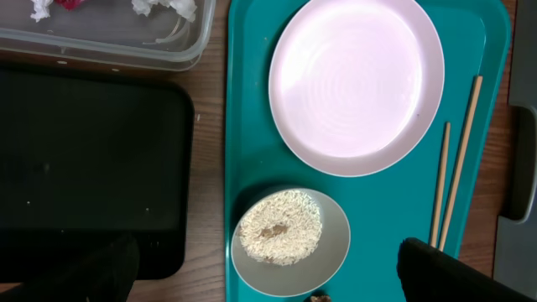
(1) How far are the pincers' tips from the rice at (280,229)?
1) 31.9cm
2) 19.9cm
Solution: 2) 19.9cm
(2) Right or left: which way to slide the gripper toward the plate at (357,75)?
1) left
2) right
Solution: 2) right
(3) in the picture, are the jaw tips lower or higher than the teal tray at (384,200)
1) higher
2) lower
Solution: 2) lower
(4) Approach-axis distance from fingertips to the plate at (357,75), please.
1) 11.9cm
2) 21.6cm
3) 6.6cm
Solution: 2) 21.6cm
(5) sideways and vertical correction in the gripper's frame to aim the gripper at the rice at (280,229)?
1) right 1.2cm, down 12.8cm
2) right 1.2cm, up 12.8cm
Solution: 1) right 1.2cm, down 12.8cm
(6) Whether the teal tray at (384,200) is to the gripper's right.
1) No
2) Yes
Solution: 2) Yes
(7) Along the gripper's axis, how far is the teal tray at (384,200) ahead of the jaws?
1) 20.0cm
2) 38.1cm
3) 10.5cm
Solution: 1) 20.0cm
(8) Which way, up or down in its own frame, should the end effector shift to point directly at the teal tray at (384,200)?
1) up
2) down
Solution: 2) down
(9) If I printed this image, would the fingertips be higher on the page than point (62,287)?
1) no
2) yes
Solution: 2) yes
